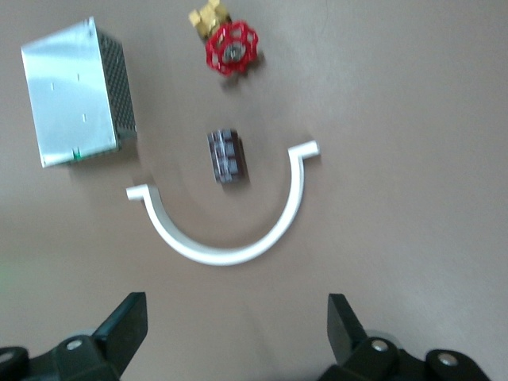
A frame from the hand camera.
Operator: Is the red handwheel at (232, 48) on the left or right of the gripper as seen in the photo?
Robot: Left, as far as I can tell.
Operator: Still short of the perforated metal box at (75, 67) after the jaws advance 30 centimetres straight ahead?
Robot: no
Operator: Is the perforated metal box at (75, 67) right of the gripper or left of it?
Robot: Left!
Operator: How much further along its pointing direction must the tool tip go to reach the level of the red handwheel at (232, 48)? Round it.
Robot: Around 12 centimetres to go.
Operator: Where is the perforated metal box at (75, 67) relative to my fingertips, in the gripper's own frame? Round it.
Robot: Shift 18 centimetres to the left, 18 centimetres up and 16 centimetres forward.
